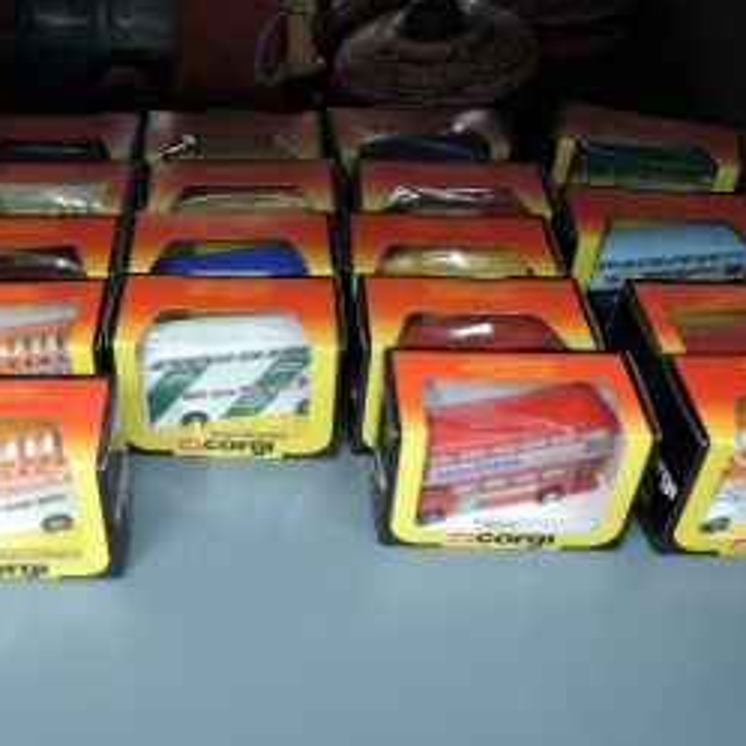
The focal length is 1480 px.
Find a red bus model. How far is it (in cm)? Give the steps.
Pixel: (513, 450)
Opposite edges: (423, 480), (615, 420)
Size in the image = √((615 − 423)² + (480 − 420)²) = 201 px
Real size ≈ 10.8 cm
Depth = focal length × real size / size in the image = 1480 × 10.8 / 201 = 79.5 cm
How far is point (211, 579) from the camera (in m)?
0.839
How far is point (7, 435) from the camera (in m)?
0.793
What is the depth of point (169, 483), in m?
0.890
